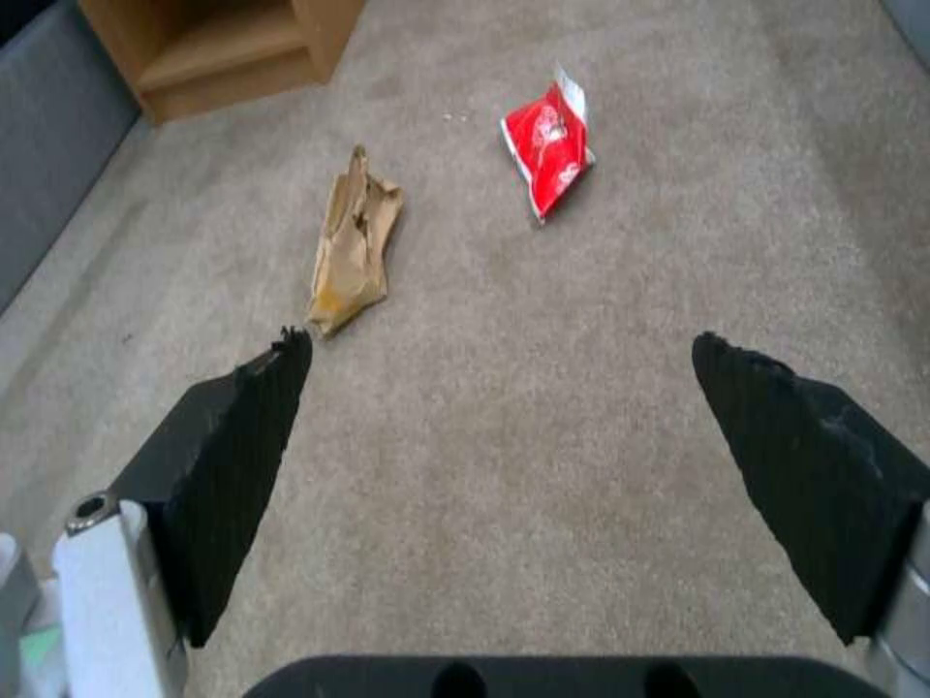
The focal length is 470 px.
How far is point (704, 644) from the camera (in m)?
0.298
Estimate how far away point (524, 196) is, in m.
0.559
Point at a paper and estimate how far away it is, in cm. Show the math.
Location: (350, 282)
Edge pixels: (321, 237), (383, 248)
Size in pixels = √((383 − 321)² + (248 − 237)²) = 63 px
Physical size ≈ 7.4 cm
Distance = focal length × physical size / size in pixels = 470 × 7.4 / 63 = 55.2 cm
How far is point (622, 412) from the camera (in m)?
0.390
